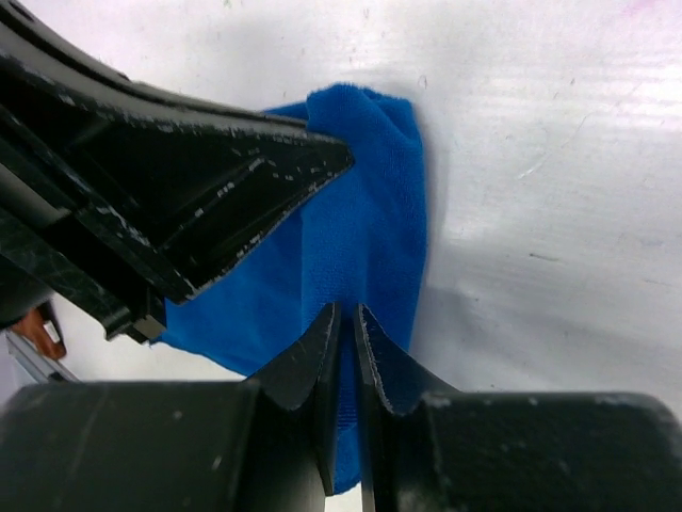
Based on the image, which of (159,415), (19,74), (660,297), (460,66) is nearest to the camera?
(159,415)

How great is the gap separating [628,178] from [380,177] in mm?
84

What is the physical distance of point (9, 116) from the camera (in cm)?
10.1

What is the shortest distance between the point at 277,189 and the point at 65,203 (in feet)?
0.224

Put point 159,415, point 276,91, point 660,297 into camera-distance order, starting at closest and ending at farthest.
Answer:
point 159,415, point 660,297, point 276,91

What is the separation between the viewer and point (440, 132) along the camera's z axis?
0.167 meters

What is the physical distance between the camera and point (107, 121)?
116 mm

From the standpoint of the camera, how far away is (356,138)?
6.25 inches

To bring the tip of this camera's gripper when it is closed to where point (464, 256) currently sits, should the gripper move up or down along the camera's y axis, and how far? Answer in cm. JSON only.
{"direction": "up", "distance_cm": 2.0}

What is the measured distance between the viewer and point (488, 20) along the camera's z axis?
0.148 m

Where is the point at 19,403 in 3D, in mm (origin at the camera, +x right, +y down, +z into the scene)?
(-26, 11, 33)

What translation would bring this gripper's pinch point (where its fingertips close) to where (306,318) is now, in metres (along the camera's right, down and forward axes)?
(-0.016, 0.005, 0.022)

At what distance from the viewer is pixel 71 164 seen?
4.43 inches

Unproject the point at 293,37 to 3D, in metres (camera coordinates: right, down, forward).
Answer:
(-0.027, -0.109, 0.202)

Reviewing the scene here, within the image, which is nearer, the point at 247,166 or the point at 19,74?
the point at 19,74

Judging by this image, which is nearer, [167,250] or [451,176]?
[167,250]

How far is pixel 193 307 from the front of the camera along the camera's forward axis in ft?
0.904

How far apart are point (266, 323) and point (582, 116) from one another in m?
0.184

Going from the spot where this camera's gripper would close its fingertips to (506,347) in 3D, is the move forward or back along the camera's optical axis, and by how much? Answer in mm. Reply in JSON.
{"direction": "forward", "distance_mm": 19}

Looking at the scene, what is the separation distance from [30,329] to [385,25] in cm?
57.4

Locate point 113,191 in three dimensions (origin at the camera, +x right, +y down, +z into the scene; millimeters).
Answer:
(-71, -21, 125)

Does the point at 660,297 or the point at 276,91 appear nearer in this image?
the point at 660,297

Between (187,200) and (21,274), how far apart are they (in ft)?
0.172

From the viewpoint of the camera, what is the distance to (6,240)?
0.352ft

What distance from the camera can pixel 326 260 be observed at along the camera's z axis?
165 millimetres

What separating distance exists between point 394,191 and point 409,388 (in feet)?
0.338

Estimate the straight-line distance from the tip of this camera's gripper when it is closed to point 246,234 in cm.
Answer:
4.8
